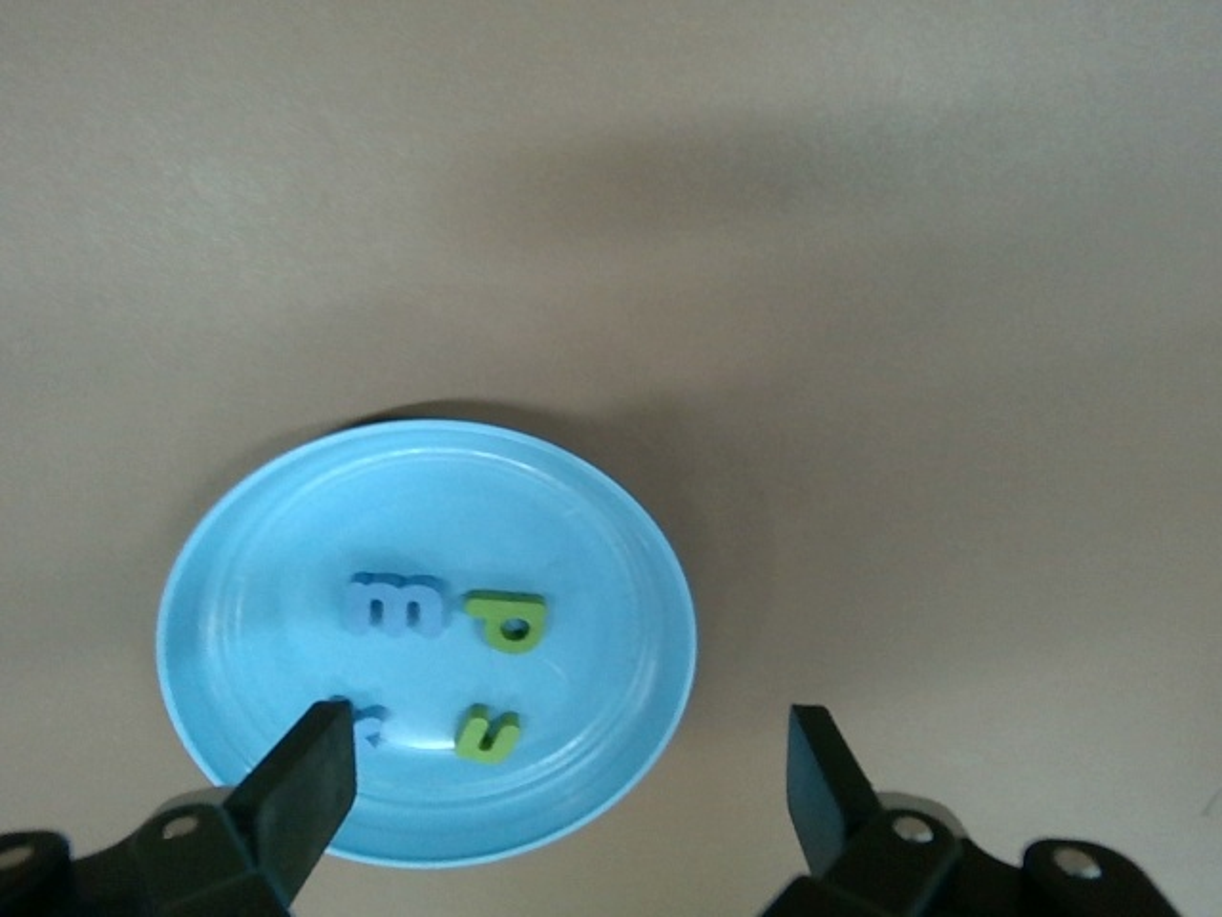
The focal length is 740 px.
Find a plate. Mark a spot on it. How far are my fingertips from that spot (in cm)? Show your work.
Where the fingertips would meet: pixel (570, 746), depth ≈ 16.4 cm
Plate: pixel (231, 574), depth ≈ 27.4 cm
Forward = object depth - fingertip depth = 27.4 - 16.4 = 11.0 cm
Right of the fingertips ≈ -13.3 cm
Down from the fingertips ≈ -2.2 cm
Total distance = √(forward² + right² + down²) = √(11.0² + (-13.3)² + (-2.2)²) = 17.4 cm
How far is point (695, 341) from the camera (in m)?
0.280
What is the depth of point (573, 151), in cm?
25.2
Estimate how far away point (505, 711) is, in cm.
31.8
